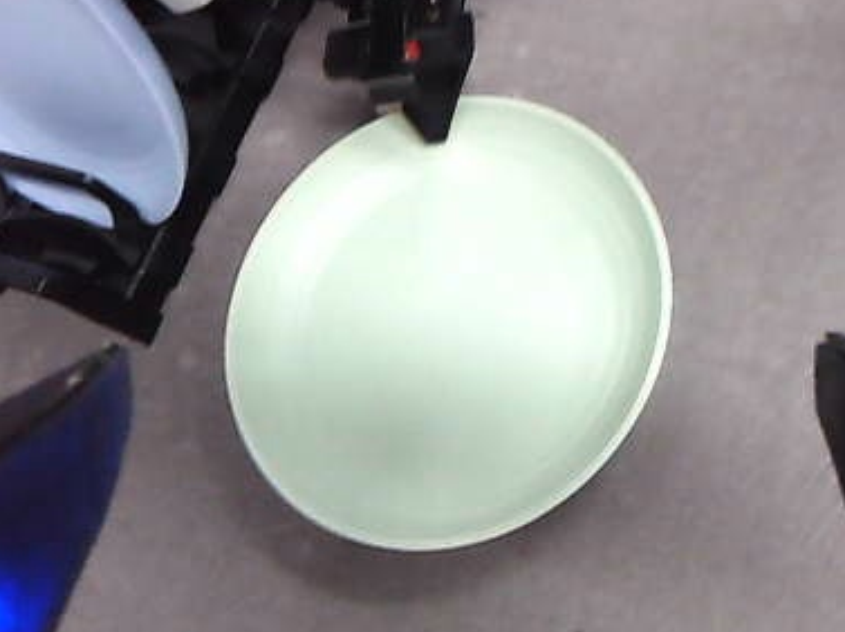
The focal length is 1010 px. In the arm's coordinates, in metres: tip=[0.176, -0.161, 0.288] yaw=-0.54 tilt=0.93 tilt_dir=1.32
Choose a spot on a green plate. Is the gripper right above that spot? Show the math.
Green plate: at (449, 326)
Going straight down, the gripper lands at: (768, 611)
Offset right in the image ~ -0.119 m
Offset up in the image ~ 0.120 m
Image right, in the arm's axes = (cos(yaw), sin(yaw)) = (cos(-0.54), sin(-0.54)) = (0.858, -0.514)
Image up, in the arm's axes = (-sin(yaw), cos(yaw)) = (0.514, 0.858)
Move = offset right * image right + offset up * image up = -0.119 * (0.858, -0.514) + 0.120 * (0.514, 0.858) = (-0.040, 0.164) m
New position = tip + move = (0.176, -0.161) + (-0.040, 0.164) = (0.136, 0.003) m
Distance to move = sqrt((-0.040)**2 + 0.164**2) = 0.169 m
Lined up (within 0.02 m)? 0.169 >= 0.02, so no
